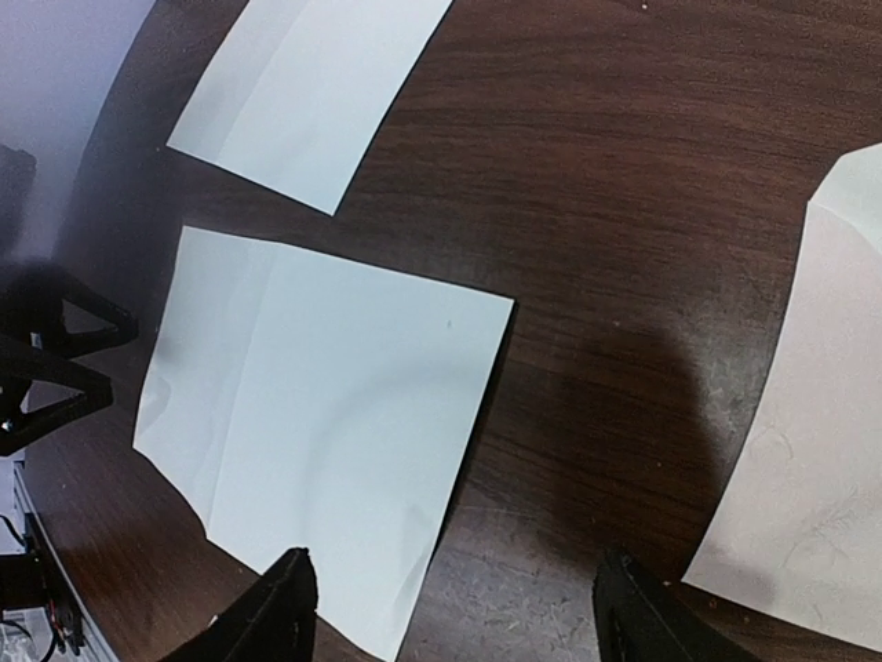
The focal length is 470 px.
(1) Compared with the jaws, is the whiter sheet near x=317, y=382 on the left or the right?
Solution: Left.
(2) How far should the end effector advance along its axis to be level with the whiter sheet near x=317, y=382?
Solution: 8.9 centimetres.
